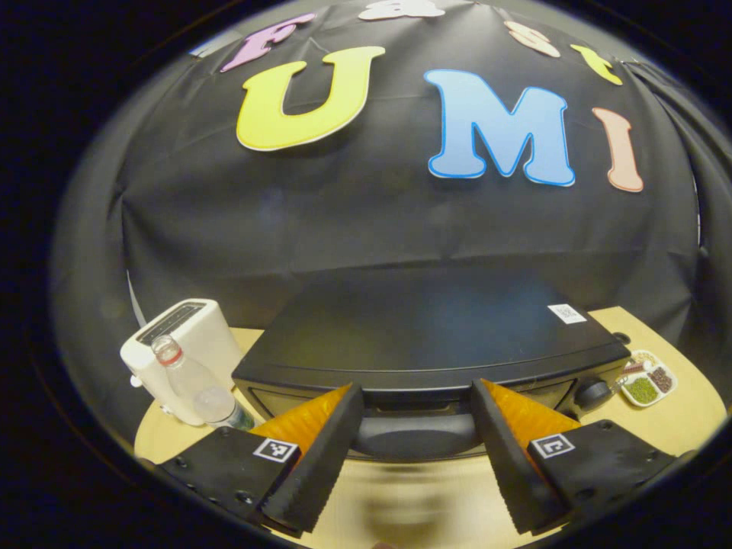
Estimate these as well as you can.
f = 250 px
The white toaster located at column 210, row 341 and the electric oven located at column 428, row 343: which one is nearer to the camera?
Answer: The electric oven
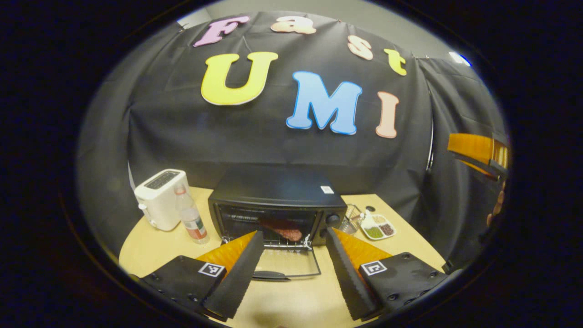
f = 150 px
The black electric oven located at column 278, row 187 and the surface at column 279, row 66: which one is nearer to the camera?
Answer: The black electric oven located at column 278, row 187
